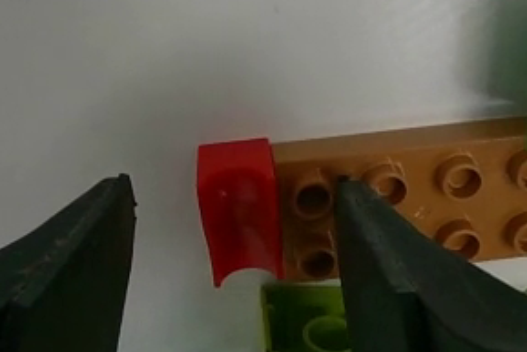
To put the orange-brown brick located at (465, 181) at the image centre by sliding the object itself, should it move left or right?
Left.
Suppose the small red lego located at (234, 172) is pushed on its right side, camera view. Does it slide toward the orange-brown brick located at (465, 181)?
No.
